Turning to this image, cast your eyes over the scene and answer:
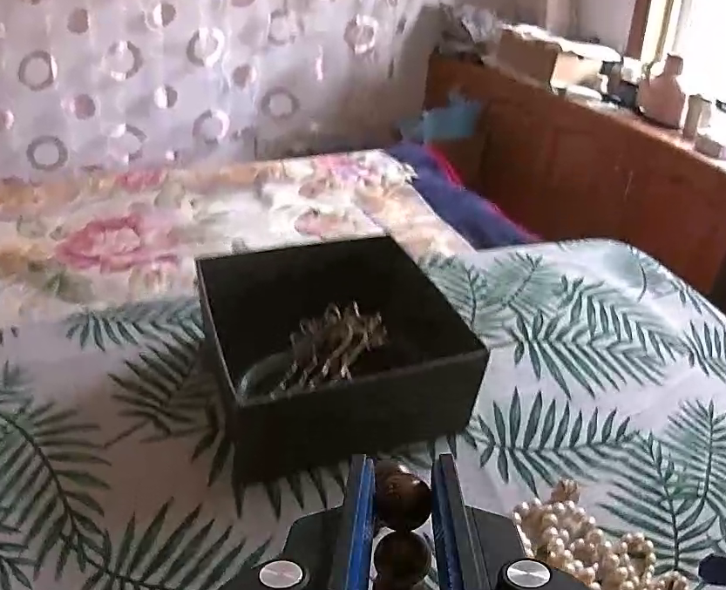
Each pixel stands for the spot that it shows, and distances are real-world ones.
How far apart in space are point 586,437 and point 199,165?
201.0 centimetres

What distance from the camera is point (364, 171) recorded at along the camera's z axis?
1.434 metres

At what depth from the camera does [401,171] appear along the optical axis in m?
1.446

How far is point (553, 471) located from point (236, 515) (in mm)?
166

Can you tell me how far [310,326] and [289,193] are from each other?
1002mm

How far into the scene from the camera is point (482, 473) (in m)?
0.261

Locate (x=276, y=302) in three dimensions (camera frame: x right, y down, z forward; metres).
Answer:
(-0.054, 0.005, 0.333)

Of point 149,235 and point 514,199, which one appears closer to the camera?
point 149,235

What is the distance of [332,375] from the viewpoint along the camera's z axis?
0.953 ft

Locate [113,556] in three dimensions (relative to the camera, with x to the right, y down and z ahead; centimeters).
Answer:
(-11.5, 11.5, 20.3)

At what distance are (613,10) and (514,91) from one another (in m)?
0.591

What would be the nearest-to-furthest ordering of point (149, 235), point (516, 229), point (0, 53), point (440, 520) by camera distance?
1. point (440, 520)
2. point (149, 235)
3. point (516, 229)
4. point (0, 53)

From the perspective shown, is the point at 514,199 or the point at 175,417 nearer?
the point at 175,417

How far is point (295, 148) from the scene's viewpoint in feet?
7.097

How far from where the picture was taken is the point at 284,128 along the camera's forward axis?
2.099 m

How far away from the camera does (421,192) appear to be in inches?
52.96

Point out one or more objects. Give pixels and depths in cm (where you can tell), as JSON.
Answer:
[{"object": "open black box", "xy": [339, 356], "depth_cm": 29.8}, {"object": "brown wooden bead bracelet", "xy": [403, 555]}, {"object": "floral bed", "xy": [98, 242], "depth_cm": 101.9}]

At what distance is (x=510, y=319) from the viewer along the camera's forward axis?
1.255 feet
